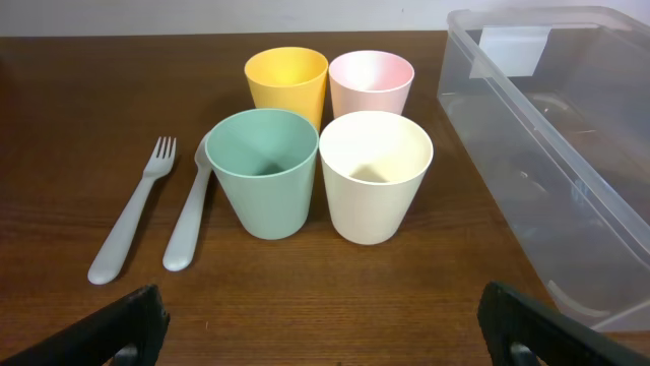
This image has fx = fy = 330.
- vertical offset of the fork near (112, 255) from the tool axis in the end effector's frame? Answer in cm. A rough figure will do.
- down by 9 cm
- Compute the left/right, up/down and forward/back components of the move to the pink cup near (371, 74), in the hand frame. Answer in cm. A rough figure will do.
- right by 4 cm / up by 3 cm / forward by 27 cm
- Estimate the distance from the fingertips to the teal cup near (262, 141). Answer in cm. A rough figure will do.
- roughly 19 cm
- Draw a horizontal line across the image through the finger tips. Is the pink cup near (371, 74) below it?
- no
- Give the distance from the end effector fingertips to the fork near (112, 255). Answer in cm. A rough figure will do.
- roughly 23 cm
